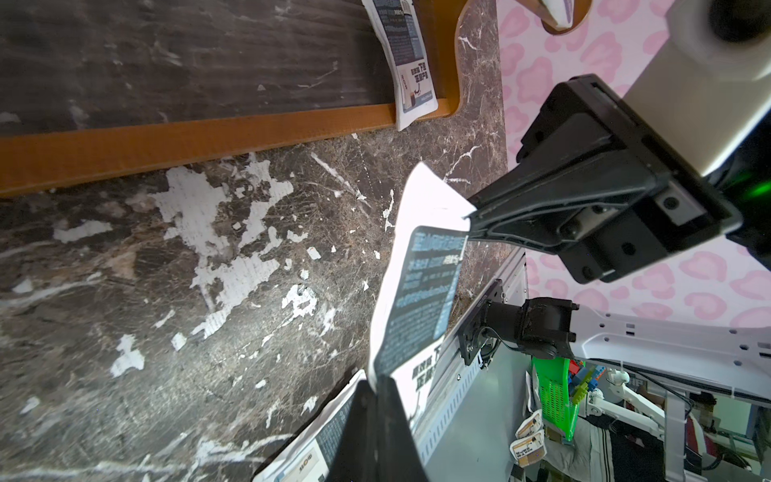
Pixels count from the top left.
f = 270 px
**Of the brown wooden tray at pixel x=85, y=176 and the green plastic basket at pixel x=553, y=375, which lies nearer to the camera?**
brown wooden tray

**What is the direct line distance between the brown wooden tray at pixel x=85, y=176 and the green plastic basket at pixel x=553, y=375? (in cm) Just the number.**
93.6

